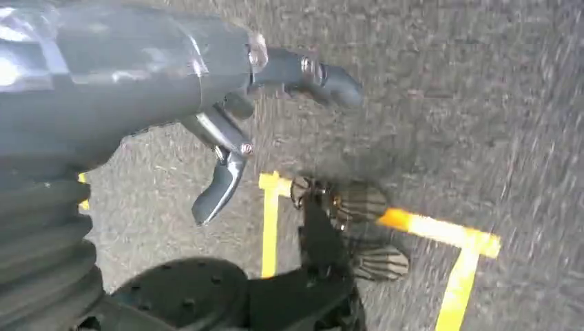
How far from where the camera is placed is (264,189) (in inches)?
25.64

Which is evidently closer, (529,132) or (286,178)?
(529,132)

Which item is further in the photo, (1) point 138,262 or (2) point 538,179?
(1) point 138,262

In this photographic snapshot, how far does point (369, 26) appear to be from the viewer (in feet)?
1.597

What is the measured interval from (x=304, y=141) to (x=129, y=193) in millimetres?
607

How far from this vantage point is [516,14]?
1.316 ft

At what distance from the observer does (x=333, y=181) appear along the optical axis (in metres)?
0.572

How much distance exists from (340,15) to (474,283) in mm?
513

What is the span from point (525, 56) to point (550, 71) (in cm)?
3.6

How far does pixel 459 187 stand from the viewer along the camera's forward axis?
1.573 ft

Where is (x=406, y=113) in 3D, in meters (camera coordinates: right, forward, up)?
(0.183, 0.490, 0.089)

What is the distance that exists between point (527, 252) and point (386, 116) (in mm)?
307

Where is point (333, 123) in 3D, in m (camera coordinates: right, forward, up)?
(0.069, 0.548, 0.082)

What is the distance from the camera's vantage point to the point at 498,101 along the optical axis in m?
0.431

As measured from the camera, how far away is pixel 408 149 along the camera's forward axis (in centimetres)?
50.1

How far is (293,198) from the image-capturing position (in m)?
0.610

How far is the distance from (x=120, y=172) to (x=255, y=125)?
1.682 ft

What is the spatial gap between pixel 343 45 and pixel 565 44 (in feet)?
1.000

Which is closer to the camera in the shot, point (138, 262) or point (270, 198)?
point (270, 198)

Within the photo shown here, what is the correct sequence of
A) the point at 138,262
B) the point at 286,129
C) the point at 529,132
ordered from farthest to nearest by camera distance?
the point at 138,262
the point at 286,129
the point at 529,132

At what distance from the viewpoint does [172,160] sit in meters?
0.760

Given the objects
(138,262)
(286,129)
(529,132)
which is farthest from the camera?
(138,262)

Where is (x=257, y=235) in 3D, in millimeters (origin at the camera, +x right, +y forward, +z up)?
(-90, 691, -159)
